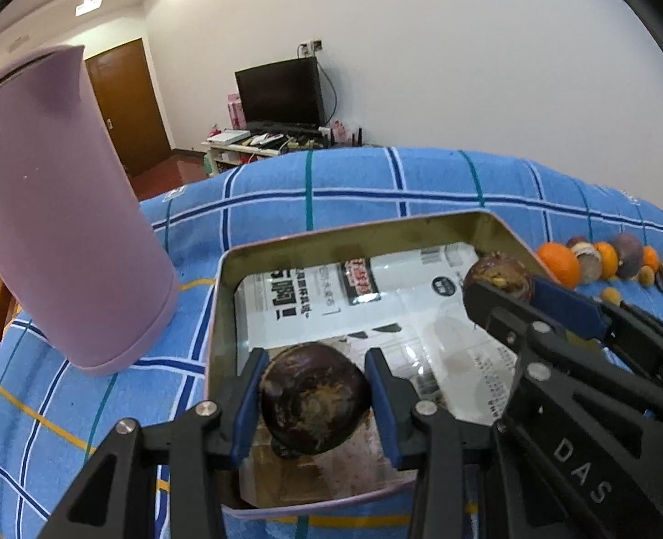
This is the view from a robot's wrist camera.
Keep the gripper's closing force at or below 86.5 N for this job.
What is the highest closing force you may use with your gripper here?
86.5 N
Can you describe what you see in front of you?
A black and blue gripper is over a rectangular tray holding a printed packet and dark round objects, on a blue checked cloth with a pinkish-purple container on the left and small round items on the right, and a screen on a desk in the background.
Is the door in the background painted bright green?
No, the door is brown.
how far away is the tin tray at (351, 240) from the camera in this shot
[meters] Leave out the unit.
0.189
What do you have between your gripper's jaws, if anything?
A round, shiny dark brown object is between my jaws.
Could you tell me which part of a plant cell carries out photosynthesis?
The chloroplast
